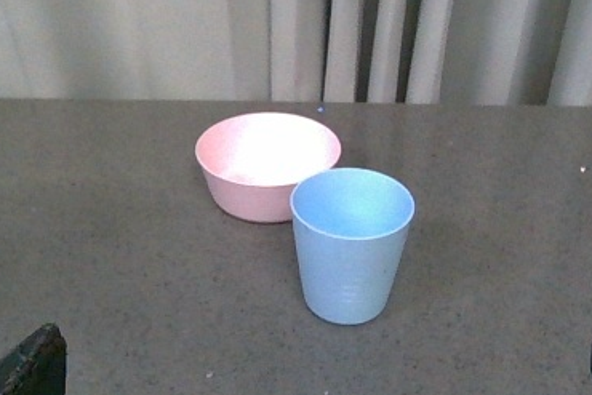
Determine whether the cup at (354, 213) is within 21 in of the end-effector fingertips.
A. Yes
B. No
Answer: A.
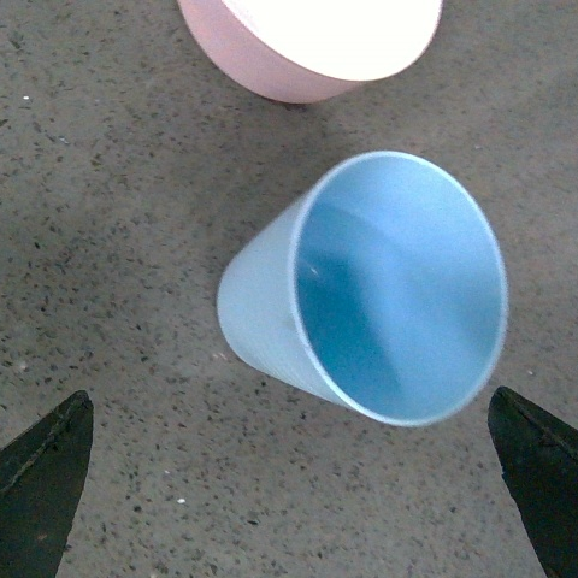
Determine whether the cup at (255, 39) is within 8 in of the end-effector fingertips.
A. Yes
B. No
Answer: A.
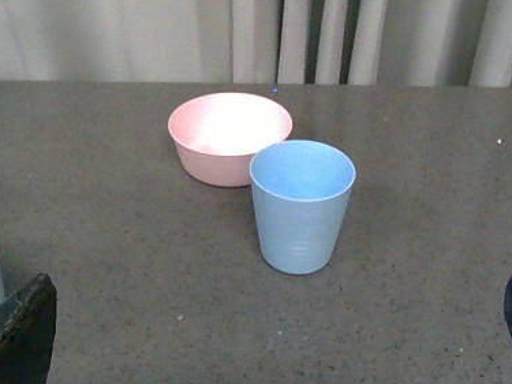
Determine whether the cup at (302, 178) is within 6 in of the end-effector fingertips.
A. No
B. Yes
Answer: A.
